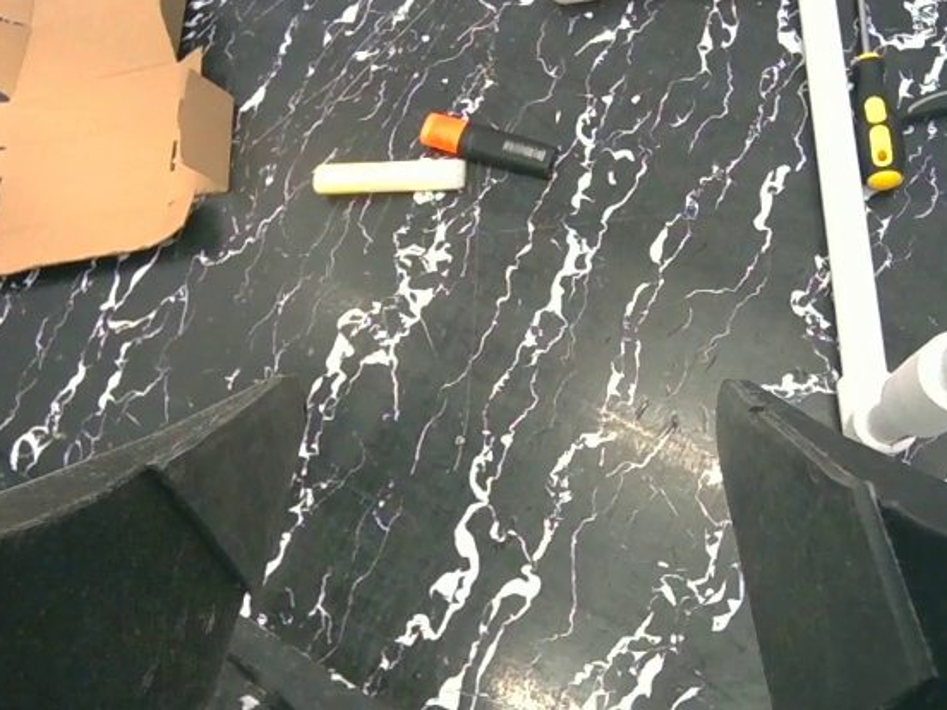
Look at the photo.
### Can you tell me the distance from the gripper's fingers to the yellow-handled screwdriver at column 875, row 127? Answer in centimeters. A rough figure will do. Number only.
43

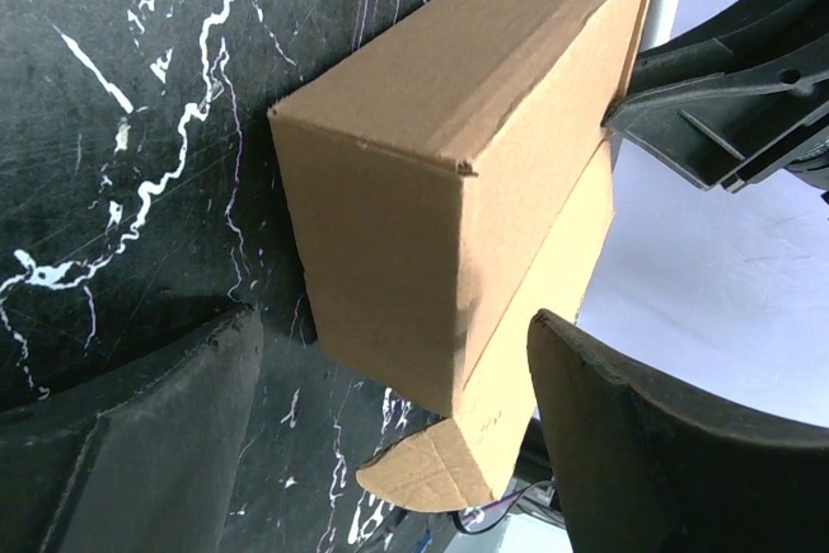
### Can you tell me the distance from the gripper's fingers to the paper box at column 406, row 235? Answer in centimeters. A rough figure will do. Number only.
3

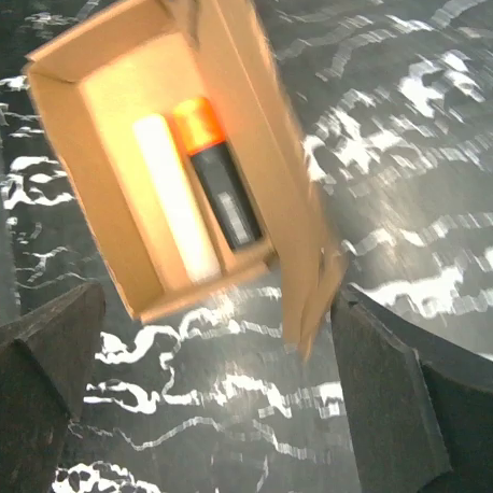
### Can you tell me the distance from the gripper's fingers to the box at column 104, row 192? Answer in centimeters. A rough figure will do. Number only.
20

